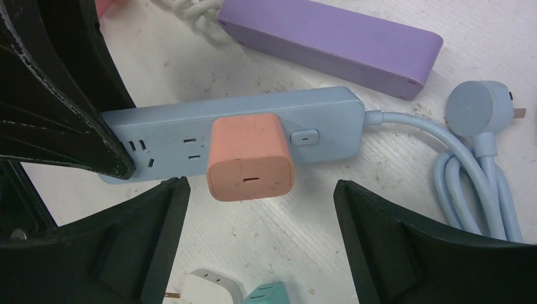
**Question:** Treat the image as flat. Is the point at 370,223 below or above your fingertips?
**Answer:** In the image, the point at 370,223 is below the fingertips.

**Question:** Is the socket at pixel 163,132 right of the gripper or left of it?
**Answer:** I'm going with left.

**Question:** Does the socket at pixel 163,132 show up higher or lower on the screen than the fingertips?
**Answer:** The socket at pixel 163,132 is higher in the image.

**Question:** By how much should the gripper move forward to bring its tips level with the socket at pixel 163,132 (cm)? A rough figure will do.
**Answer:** Around 3 centimetres to go.

